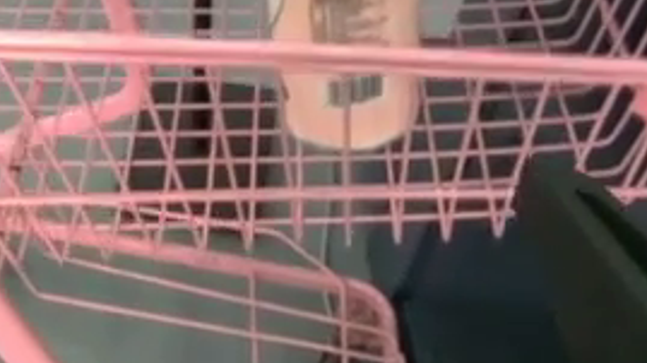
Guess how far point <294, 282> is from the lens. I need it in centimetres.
102.0 centimetres
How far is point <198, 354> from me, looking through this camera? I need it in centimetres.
96.1 centimetres
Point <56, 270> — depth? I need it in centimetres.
99.6 centimetres
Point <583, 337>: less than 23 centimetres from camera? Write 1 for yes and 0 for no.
1
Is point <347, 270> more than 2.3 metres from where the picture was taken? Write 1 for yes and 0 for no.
0
